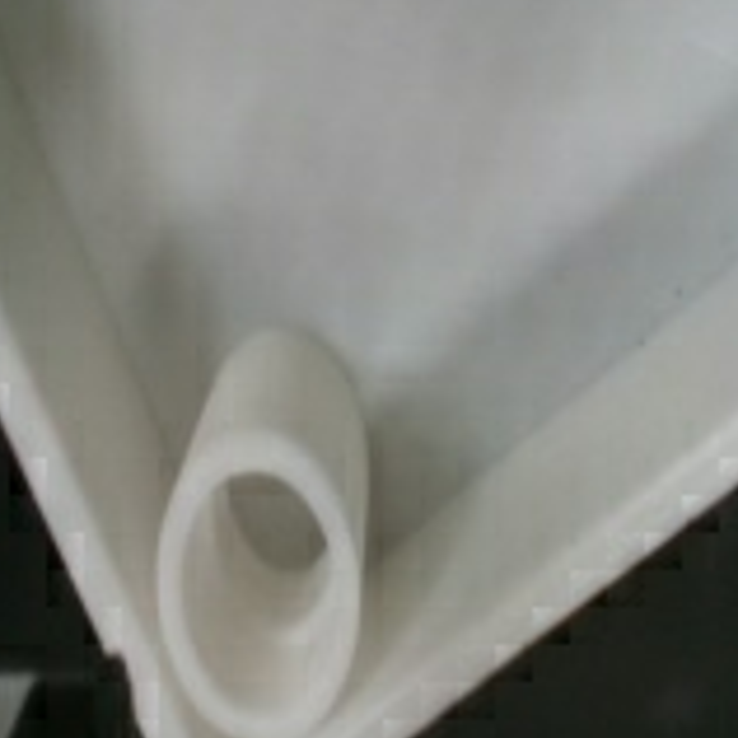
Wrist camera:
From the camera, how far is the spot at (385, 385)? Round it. 14 cm
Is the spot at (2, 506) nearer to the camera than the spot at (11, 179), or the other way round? The spot at (11, 179)
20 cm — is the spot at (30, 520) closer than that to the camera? Yes
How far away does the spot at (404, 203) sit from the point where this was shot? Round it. 14 cm
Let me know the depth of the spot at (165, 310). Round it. 14 cm
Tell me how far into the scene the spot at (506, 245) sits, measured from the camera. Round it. 14 cm
